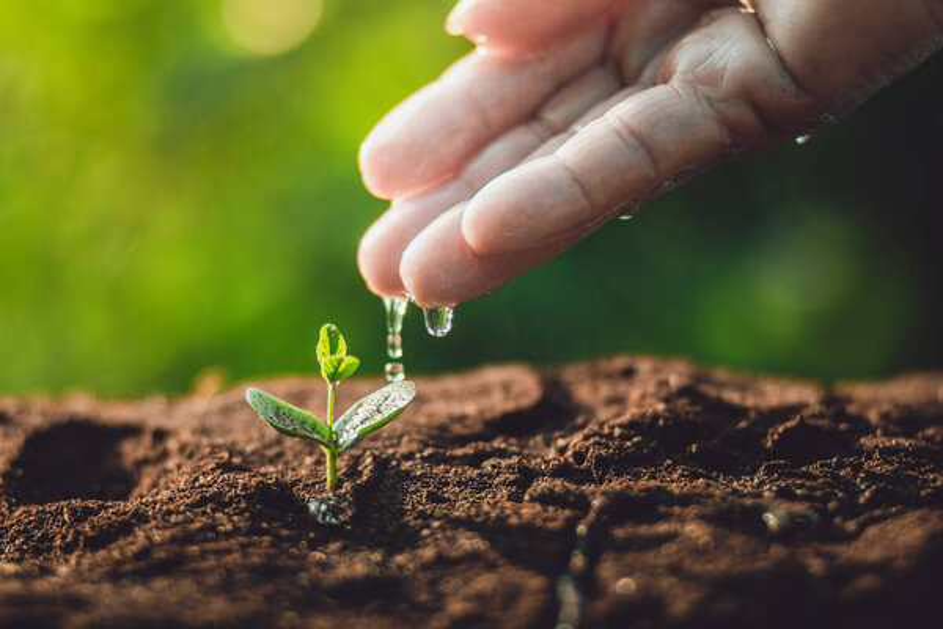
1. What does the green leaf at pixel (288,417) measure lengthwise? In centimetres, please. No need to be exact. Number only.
2
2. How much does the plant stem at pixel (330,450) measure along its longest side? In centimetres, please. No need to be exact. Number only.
2
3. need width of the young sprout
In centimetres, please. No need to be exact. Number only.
3
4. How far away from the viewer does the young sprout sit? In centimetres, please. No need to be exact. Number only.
23
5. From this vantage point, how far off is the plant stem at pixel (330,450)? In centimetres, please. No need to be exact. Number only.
23
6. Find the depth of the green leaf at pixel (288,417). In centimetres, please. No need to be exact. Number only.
22
